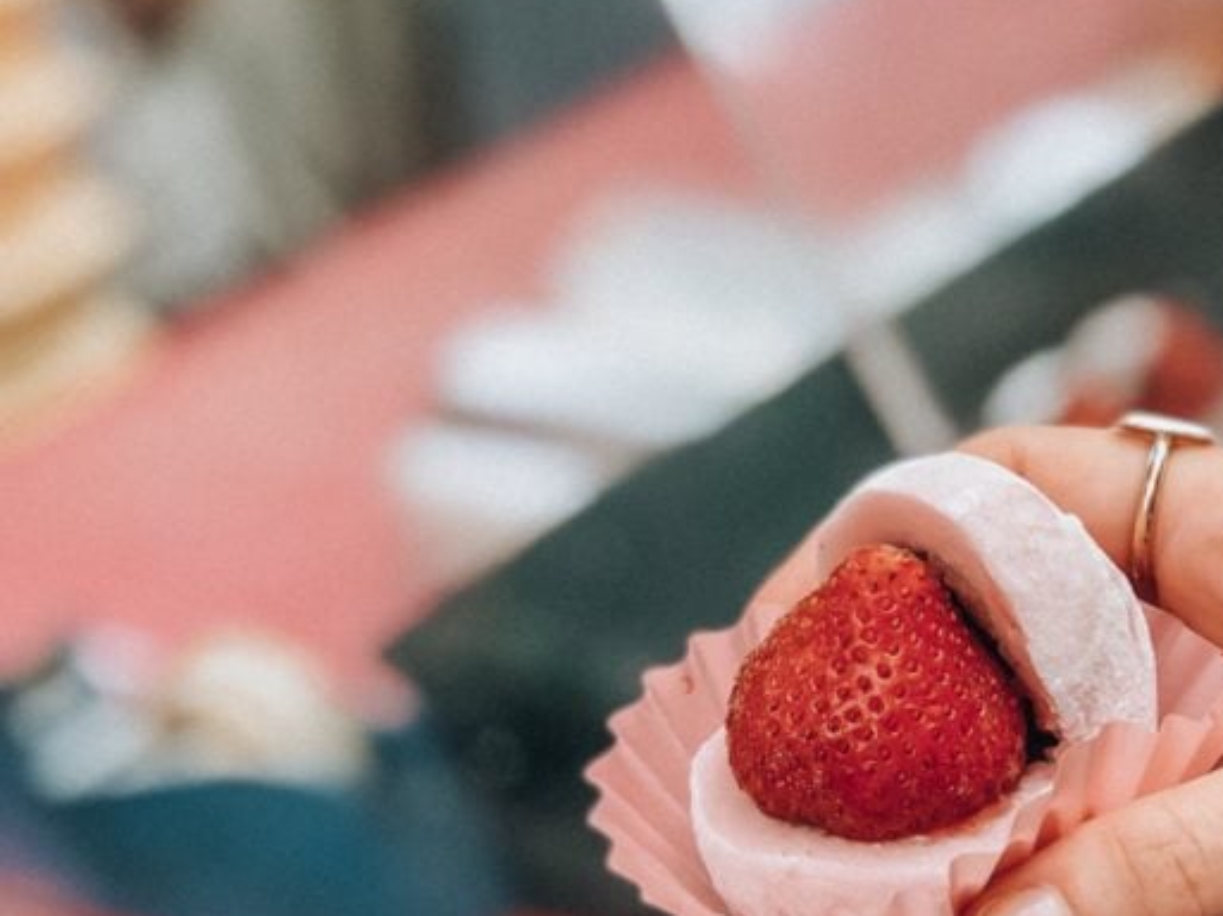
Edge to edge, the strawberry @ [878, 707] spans 3 centimeters.
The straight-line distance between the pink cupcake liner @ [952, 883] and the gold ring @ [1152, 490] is 6 centimeters.
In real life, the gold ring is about 2 centimeters long.
